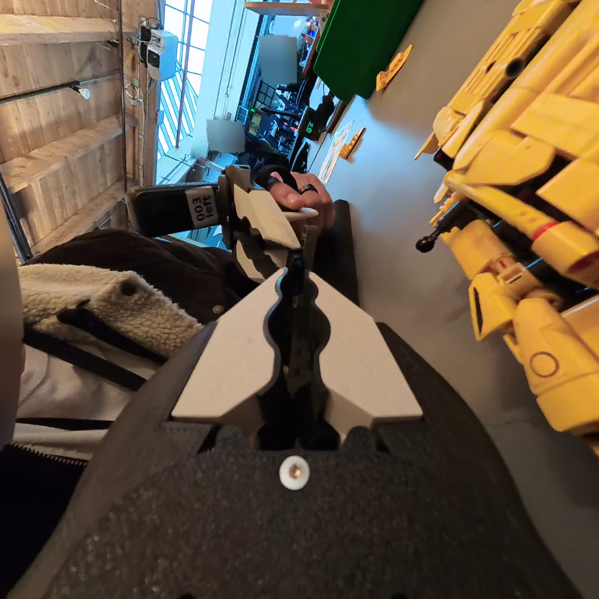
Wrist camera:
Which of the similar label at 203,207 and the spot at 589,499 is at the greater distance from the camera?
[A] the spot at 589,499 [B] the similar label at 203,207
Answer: B
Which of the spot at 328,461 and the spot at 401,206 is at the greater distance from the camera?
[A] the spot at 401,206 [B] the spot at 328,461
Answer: A
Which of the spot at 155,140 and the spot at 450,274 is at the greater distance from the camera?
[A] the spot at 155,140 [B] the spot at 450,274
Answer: A
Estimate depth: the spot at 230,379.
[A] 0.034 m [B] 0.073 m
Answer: B
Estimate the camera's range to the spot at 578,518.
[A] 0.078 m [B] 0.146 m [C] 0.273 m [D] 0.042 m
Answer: A
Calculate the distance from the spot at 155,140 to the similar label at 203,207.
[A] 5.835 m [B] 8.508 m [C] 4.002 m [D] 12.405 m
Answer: A
